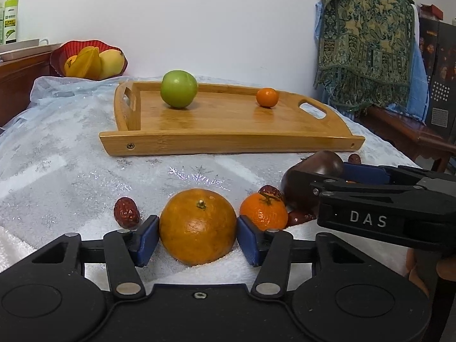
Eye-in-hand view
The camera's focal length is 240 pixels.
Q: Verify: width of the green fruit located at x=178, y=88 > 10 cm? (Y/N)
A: N
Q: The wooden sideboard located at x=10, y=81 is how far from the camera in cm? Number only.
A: 35.2
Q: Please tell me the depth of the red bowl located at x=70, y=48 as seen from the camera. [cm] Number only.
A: 56.3
